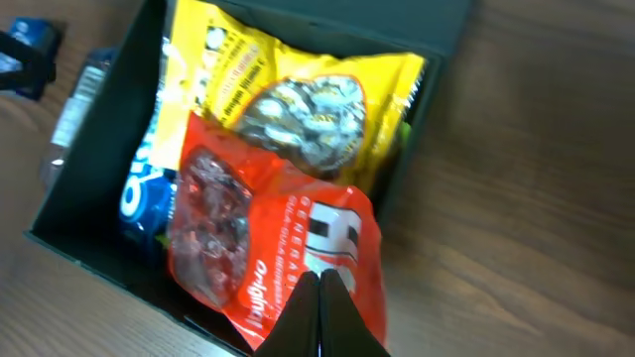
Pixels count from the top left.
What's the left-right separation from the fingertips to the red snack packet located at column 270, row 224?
0.019 m to the left.
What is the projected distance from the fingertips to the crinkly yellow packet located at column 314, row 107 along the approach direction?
Around 0.125 m.
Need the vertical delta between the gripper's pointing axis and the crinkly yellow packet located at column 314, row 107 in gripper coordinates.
0.028 m up.
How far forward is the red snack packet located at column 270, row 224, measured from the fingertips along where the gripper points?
Around 0.042 m.
